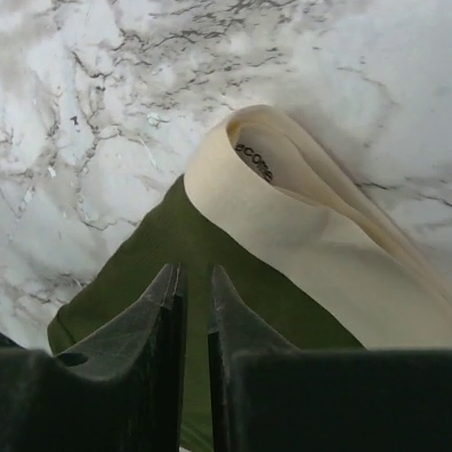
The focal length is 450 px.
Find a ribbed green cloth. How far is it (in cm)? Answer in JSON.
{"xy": [174, 234], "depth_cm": 21.7}
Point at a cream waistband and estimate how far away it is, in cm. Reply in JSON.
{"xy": [395, 308], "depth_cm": 15.6}
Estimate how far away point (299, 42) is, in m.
0.16
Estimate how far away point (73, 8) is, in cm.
22.1
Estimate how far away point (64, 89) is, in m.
0.25
